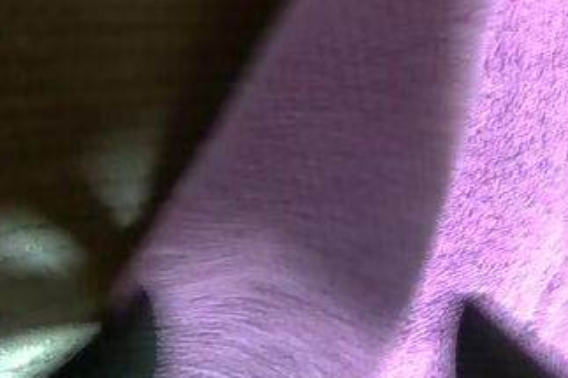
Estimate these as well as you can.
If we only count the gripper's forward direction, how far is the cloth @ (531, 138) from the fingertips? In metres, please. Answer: about 0.045 m
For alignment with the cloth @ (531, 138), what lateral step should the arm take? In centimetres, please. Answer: 5.4 cm right
